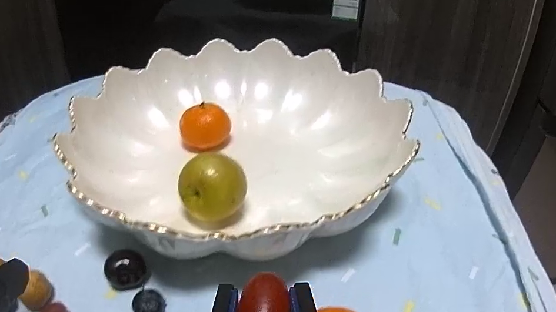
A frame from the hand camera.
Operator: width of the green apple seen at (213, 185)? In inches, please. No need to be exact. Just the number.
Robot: 2
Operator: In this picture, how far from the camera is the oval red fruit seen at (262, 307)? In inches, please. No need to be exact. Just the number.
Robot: 4
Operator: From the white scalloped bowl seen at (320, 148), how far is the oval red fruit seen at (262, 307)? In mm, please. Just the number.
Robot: 237
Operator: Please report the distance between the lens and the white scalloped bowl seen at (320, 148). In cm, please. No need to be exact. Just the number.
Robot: 33
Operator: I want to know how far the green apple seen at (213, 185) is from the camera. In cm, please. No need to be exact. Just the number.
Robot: 23
